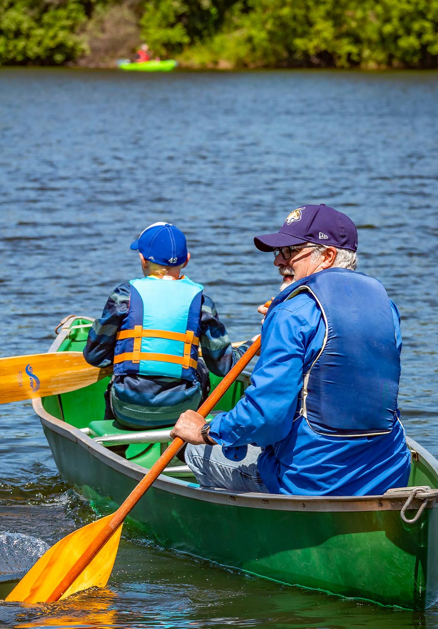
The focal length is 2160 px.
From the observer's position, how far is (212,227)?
93.1 ft

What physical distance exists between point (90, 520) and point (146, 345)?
1156 millimetres

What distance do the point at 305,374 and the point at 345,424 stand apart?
25 cm

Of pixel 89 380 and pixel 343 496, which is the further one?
pixel 89 380

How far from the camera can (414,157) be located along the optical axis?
42446mm

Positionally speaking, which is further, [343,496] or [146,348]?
[146,348]

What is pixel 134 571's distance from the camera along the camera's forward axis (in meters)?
10.2

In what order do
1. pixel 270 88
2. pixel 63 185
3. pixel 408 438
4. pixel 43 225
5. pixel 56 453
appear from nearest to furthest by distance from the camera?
1. pixel 408 438
2. pixel 56 453
3. pixel 43 225
4. pixel 63 185
5. pixel 270 88

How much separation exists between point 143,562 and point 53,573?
1.06 metres

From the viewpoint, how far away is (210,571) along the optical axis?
9984mm

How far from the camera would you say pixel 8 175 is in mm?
36931

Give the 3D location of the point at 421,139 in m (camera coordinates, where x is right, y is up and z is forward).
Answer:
(4.47, 3.85, 47.54)

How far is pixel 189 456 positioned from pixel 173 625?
1.30 meters

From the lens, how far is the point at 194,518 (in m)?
10.0

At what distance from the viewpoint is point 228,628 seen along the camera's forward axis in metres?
8.61

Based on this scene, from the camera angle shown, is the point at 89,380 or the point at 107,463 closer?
the point at 107,463

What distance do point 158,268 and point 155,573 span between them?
184 centimetres

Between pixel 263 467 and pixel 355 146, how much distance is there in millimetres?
37765

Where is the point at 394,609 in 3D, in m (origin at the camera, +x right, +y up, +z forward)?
(0.70, -1.18, 8.64)

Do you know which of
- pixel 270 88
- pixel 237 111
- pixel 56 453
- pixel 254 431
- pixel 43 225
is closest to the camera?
pixel 254 431

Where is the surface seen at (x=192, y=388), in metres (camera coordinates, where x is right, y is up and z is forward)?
(-0.14, -0.39, 11.47)

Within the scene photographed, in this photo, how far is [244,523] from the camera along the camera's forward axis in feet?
30.7

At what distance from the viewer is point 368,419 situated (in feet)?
27.1
